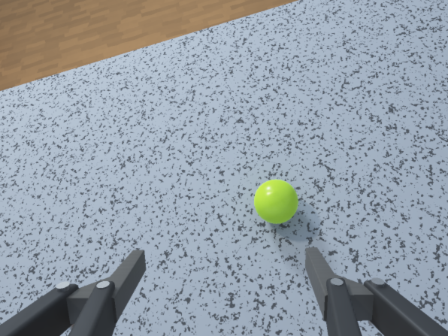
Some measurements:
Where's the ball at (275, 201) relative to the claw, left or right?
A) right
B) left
A
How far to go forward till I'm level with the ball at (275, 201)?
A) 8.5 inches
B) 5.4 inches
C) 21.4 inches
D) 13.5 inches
B
